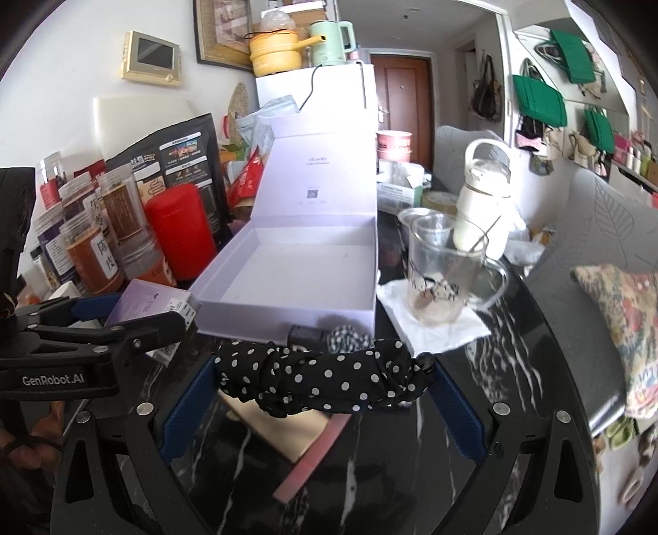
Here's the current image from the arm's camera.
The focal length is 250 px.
> So how far away from us is the white box at column 230, row 284 in this picture?
[a] 21 centimeters [b] 37 centimeters
[b]
> What depth does the camera see the black polka-dot headband at column 321, row 383 at?
[a] 5 centimeters [b] 3 centimeters [c] 10 centimeters
[c]
> the depth at the purple box at column 144, row 301?
[a] 22 centimeters [b] 15 centimeters [c] 31 centimeters [d] 44 centimeters
[b]
> Let me know the depth of the tan-and-pink notebook at column 288, row 432.
[a] 23 centimeters [b] 11 centimeters [c] 16 centimeters
[c]
> The surface at column 407, row 390 further away than the surface at column 443, row 200?
[a] Yes [b] No
[b]
> How far is the white box at column 230, row 284 located from the tan-and-pink notebook at column 288, row 432?
[a] 26 centimeters [b] 45 centimeters [c] 16 centimeters [d] 77 centimeters
[a]
